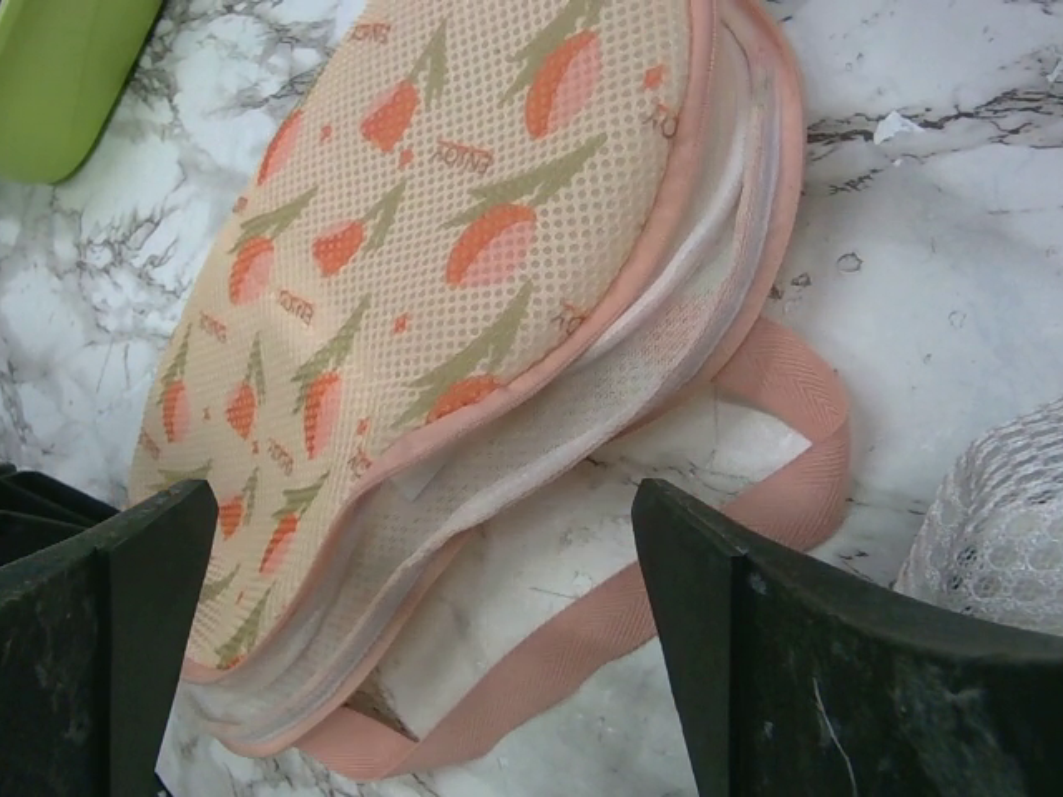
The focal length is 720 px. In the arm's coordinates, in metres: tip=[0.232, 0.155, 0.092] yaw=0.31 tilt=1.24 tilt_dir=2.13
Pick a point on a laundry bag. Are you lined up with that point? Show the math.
Laundry bag: pixel (489, 274)
Spot straight below the gripper: (589, 527)
Gap right in the image ≈ -0.002 m
Gap up in the image ≈ 0.065 m
Image right, in the arm's axes = (cos(yaw), sin(yaw)) = (cos(0.31), sin(0.31)) = (0.952, 0.305)
Image up, in the arm's axes = (-sin(yaw), cos(yaw)) = (-0.305, 0.952)
Move = gap right × image right + gap up × image up = -0.002 × (0.952, 0.305) + 0.065 × (-0.305, 0.952) = (-0.022, 0.061) m
New position = tip + move = (0.232, 0.155) + (-0.022, 0.061) = (0.210, 0.216) m
Distance to move = √((-0.022)² + 0.061²) = 0.065 m
Lined up (within 0.02 m)? 0.065 ≥ 0.02, so no
